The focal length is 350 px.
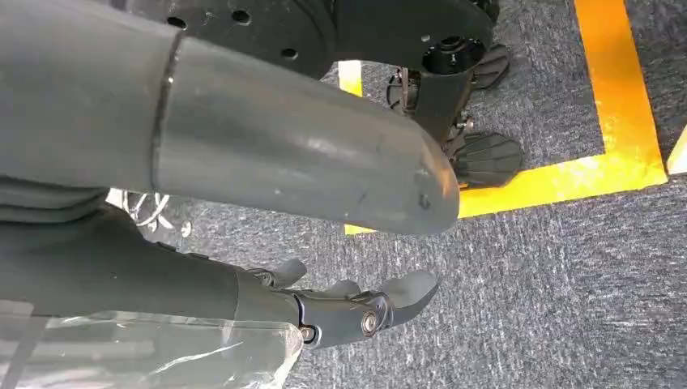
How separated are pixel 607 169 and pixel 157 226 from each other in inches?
53.17

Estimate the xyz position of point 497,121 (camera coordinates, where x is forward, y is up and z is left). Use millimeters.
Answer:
(677, 147, -298)

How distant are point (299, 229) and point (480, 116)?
0.506m

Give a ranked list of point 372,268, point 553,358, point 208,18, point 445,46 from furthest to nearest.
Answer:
point 372,268 → point 553,358 → point 445,46 → point 208,18

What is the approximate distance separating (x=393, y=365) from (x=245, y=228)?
0.565m

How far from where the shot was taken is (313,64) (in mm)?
213

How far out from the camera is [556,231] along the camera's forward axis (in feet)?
1.911

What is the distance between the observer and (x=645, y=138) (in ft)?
1.774

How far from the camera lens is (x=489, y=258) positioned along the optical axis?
63.4 centimetres

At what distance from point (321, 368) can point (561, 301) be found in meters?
0.505

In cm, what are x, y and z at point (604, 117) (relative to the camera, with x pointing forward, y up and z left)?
(57.7, 13.2, -43.4)

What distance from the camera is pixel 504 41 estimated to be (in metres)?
0.706

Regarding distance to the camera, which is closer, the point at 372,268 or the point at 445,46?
the point at 445,46

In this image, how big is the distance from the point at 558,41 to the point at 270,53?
66.1 cm

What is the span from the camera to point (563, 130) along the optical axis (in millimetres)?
608

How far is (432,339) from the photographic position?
0.662 m

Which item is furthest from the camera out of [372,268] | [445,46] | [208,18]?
[372,268]

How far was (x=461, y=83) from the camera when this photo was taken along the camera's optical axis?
347 millimetres

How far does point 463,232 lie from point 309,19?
1.870 ft

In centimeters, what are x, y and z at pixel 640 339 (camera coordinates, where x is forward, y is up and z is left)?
(49.7, -20.4, -42.5)

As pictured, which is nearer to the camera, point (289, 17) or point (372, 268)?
point (289, 17)

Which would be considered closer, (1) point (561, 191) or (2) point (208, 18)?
(2) point (208, 18)

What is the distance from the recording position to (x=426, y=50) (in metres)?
0.289
